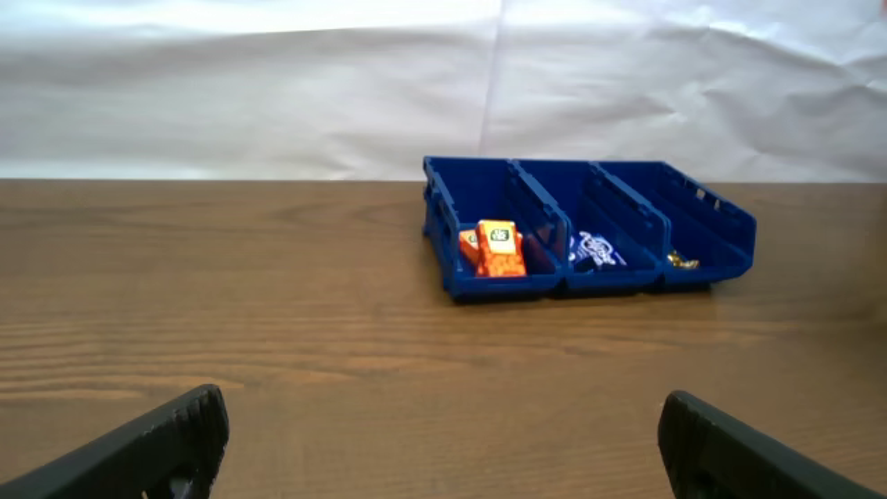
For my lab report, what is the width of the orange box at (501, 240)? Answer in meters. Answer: roughly 0.040 m
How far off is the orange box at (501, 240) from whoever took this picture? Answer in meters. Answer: roughly 0.413 m
